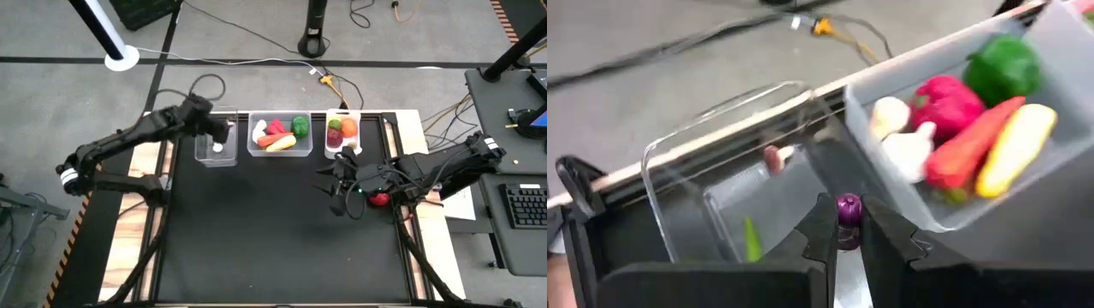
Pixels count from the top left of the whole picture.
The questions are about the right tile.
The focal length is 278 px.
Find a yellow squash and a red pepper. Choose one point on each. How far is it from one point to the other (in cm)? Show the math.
Yellow squash: at (1014, 147), depth ≈ 28.3 cm
Red pepper: at (946, 102), depth ≈ 30.5 cm
Difference across the image ≈ 7.8 cm
Depth difference = 30.5 − 28.3 = 2.2 cm
Total distance = √(difference across the image² + depth difference²) = √(7.8² + 2.2²) = 8.1 cm
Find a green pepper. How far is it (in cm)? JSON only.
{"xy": [1004, 69], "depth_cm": 32.4}
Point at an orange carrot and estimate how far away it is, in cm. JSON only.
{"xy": [967, 150], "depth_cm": 28.1}
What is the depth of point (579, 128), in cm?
125.8
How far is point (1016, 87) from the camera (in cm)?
32.5
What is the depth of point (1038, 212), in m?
0.33
